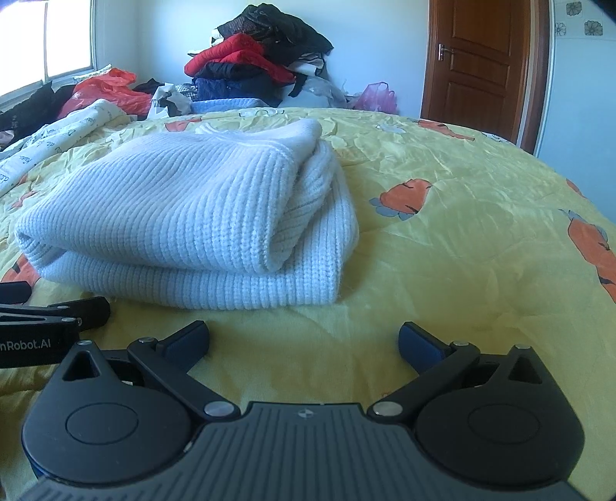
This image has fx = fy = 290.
The z-distance from the camera to the spot at [419, 25] is 154.0 centimeters.
The camera is separated from the spot at [334, 381] by 11.7 centimeters.
Compared with the spot at [307, 265], the spot at [401, 215] is farther from the lens by 9.1 centimeters.
The spot at [307, 265] and the spot at [515, 248] are 18.6 centimeters apart.
Of the spot at [515, 248] and the spot at [379, 105], the camera is closer to the spot at [515, 248].
